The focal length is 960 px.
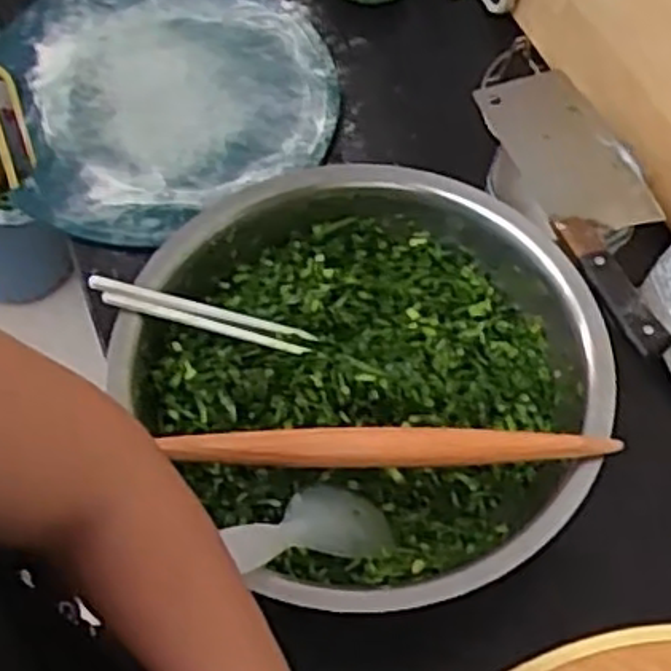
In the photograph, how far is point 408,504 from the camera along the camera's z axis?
703 mm

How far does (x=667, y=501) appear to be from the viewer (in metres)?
0.76

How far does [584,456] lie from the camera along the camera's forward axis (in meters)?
0.62

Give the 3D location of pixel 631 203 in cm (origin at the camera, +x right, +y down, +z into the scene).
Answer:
(23.1, -10.3, 74.2)

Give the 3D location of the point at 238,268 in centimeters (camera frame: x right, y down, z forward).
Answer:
(-7.5, -5.2, 75.4)

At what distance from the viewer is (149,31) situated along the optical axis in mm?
942

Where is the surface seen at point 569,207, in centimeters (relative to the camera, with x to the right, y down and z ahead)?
(18.3, -9.9, 74.3)

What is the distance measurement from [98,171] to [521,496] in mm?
467

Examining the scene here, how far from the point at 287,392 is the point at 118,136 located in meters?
0.34

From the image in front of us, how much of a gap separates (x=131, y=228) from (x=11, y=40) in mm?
258

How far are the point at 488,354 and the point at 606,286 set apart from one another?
10.3 centimetres

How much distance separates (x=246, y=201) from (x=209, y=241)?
45 millimetres

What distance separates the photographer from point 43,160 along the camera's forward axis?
2.863 feet

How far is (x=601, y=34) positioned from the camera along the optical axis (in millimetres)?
910

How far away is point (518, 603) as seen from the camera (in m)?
0.73

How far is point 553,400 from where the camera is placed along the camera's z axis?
0.71 metres

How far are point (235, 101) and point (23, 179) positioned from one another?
20.6 cm

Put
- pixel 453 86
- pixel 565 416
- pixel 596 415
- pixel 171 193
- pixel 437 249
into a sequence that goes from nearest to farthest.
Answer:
pixel 596 415
pixel 565 416
pixel 437 249
pixel 171 193
pixel 453 86

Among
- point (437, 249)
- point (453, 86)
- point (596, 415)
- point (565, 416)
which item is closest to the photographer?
point (596, 415)

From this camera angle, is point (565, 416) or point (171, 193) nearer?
point (565, 416)

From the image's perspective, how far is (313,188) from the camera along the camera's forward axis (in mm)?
750

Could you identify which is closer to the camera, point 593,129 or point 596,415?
point 596,415

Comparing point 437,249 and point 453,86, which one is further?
point 453,86
